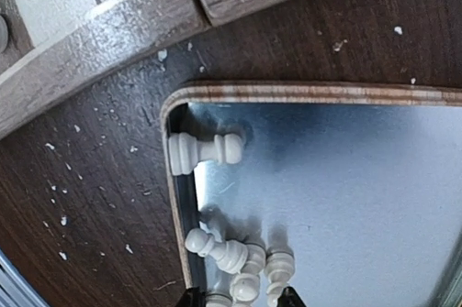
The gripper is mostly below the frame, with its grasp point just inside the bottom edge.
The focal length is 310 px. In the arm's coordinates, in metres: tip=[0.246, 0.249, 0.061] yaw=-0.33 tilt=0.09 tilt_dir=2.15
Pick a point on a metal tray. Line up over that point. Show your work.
Metal tray: pixel (388, 198)
Spot straight below the gripper: (246, 214)
Error right in the picture ≈ 0.066 m
Error up in the picture ≈ 0.007 m
Picture right, in the arm's axes = (cos(yaw), sin(yaw)) = (cos(-0.33), sin(-0.33)) = (0.946, -0.324)
Picture up, in the arm's axes = (-sin(yaw), cos(yaw)) = (0.324, 0.946)
Move = error right × picture right + error up × picture up = 0.066 × (0.946, -0.324) + 0.007 × (0.324, 0.946) = (0.065, -0.015) m
New position = tip + move = (0.246, 0.249) + (0.065, -0.015) = (0.311, 0.234) m
Distance to move = √(0.065² + (-0.015)²) = 0.067 m
Lined up before the move (within 0.02 m)? 0.067 ≥ 0.02, so no
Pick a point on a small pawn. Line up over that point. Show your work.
Small pawn: pixel (188, 150)
Spot straight below the gripper: (246, 214)
Error right in the picture ≈ -0.020 m
Error up in the picture ≈ 0.040 m
Picture right, in the arm's axes = (cos(yaw), sin(yaw)) = (cos(-0.33), sin(-0.33)) = (0.946, -0.324)
Picture up, in the arm's axes = (-sin(yaw), cos(yaw)) = (0.324, 0.946)
Move = error right × picture right + error up × picture up = -0.020 × (0.946, -0.324) + 0.040 × (0.324, 0.946) = (-0.006, 0.044) m
New position = tip + move = (0.246, 0.249) + (-0.006, 0.044) = (0.240, 0.293) m
Distance to move = √((-0.006)² + 0.044²) = 0.044 m
Lined up before the move (within 0.02 m)? 0.044 ≥ 0.02, so no
